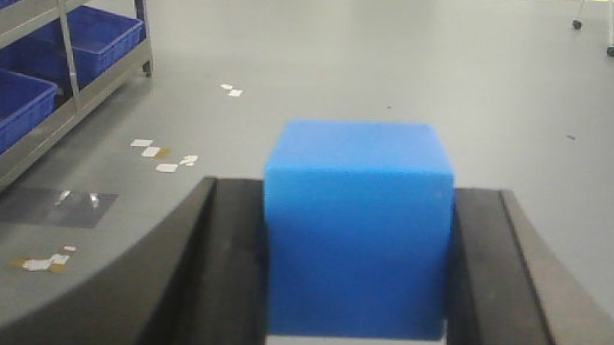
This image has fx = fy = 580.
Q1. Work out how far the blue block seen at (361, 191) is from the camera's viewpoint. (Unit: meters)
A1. About 0.102m

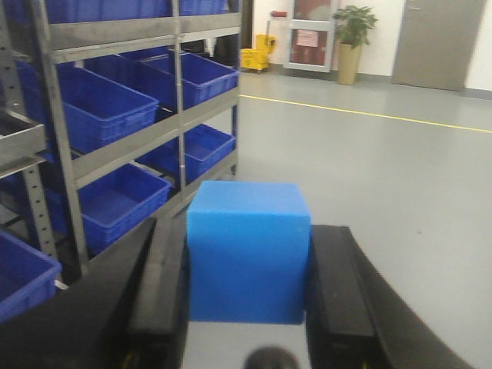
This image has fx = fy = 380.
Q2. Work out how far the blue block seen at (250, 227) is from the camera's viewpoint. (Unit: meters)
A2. About 0.101m

